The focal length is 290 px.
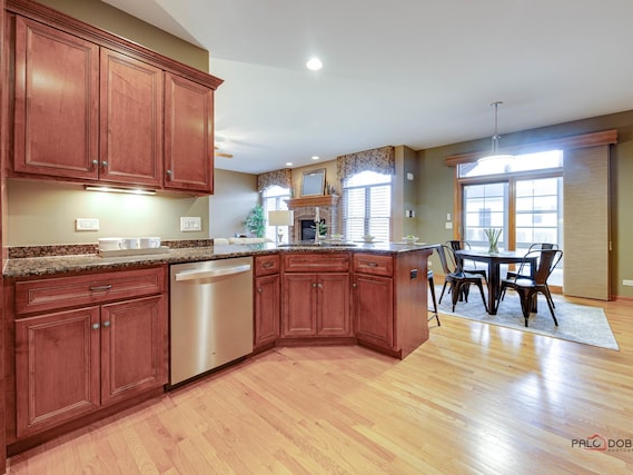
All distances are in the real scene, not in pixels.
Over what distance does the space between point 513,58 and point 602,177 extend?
278 centimetres

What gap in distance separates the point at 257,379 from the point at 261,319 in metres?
0.48

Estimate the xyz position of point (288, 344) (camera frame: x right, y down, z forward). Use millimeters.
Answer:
(-255, 989, 2655)

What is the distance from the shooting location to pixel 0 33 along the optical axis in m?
1.23

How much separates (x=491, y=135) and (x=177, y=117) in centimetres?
519

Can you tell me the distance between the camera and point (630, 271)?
13.3ft

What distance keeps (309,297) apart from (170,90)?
2.00 meters

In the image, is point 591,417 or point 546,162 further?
point 546,162

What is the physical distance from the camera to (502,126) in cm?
467

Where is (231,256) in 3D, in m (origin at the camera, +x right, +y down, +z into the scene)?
(-0.63, 0.14, 2.16)

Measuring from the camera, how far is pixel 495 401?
1.81 m

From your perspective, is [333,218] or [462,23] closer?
[462,23]

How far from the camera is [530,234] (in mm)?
4929

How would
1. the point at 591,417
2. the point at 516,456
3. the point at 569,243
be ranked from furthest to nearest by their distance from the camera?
the point at 569,243 → the point at 591,417 → the point at 516,456

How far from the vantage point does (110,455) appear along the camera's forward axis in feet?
4.64

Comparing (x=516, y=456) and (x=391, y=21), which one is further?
(x=391, y=21)

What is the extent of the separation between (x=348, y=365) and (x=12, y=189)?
8.42ft

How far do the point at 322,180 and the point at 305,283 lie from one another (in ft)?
17.1

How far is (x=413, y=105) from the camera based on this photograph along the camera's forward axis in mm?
3912

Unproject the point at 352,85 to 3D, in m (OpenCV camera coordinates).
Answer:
(0.43, -1.81, 3.38)

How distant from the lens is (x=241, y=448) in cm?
145

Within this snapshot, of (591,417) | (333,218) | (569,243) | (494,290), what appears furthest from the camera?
(333,218)

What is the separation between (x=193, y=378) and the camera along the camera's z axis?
2073 mm
